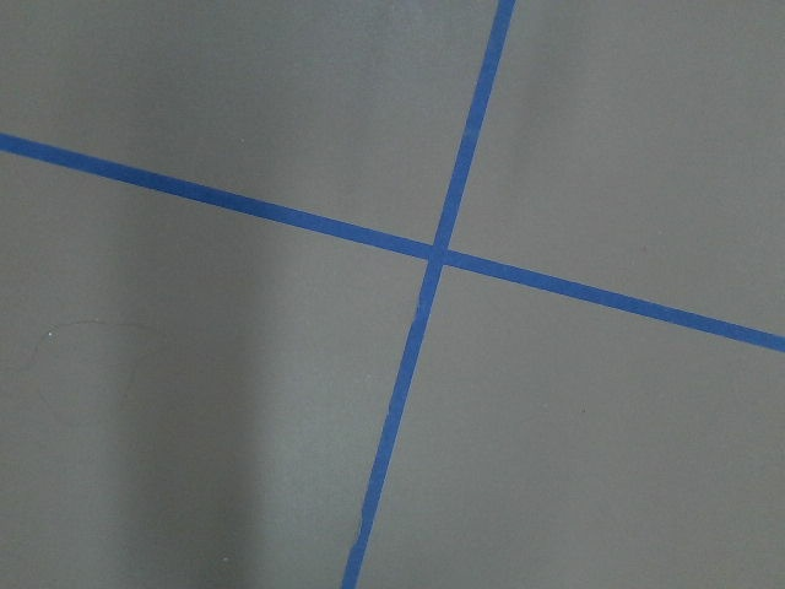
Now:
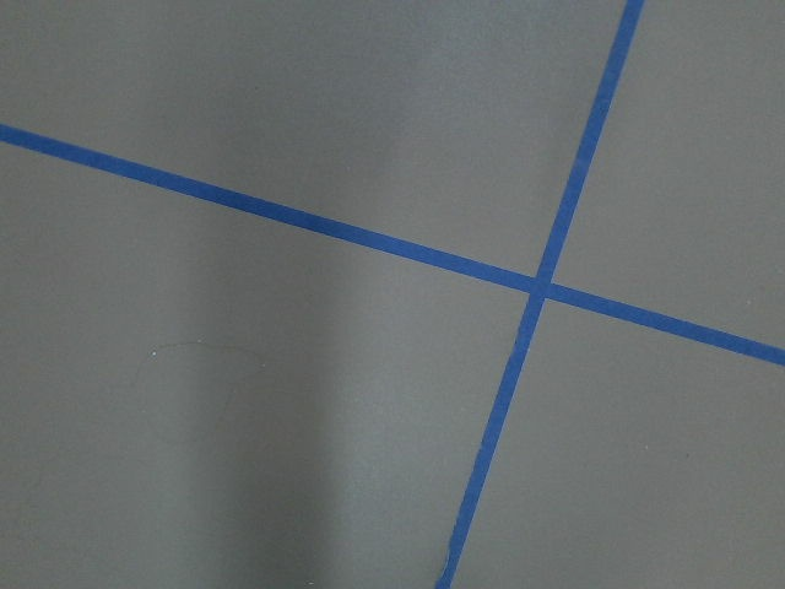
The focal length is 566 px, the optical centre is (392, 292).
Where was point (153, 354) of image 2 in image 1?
[51, 334]
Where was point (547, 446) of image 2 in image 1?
[452, 408]
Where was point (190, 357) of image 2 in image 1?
[90, 337]
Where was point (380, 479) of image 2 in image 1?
[291, 449]
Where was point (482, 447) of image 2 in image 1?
[389, 412]
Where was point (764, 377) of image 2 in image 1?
[651, 333]
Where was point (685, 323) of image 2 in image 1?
[575, 284]
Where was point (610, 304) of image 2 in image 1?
[505, 269]
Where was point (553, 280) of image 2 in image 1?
[450, 247]
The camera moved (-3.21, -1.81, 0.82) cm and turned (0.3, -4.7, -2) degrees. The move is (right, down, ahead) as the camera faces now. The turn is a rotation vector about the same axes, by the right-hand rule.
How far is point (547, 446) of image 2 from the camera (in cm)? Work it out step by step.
Same point in image 1: (452, 408)
Lens distortion: small
Corrected for the turn = (452, 408) rotated by (-0.3, 4.7, 2) degrees = (495, 415)
Disparity in x = 495 - 547 = -52 px
Pixels from centre = 495 - 392 = 103 px
Depth = (focal length * move right - pixels from centre * move ahead) / disparity = (566 * (-3.21) - 103 * 0.82) / (-52) = (-1816.86 - 84.46) / (-52) = -1901.32 / (-52) = 36.6 cm
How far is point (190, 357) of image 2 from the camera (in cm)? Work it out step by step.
Same point in image 1: (90, 337)
Lens distortion: small
Corrected for the turn = (90, 337) rotated by (-0.3, 4.7, 2) degrees = (146, 329)
Disparity in x = 146 - 190 = -44 px
Pixels from centre = 146 - 392 = -246 px
Depth = (focal length * move right - pixels from centre * move ahead) / disparity = (566 * (-3.21) - (-246) * 0.82) / (-44) = (-1816.86 - (-201.72)) / (-44) = -1615.14 / (-44) = 36.7 cm
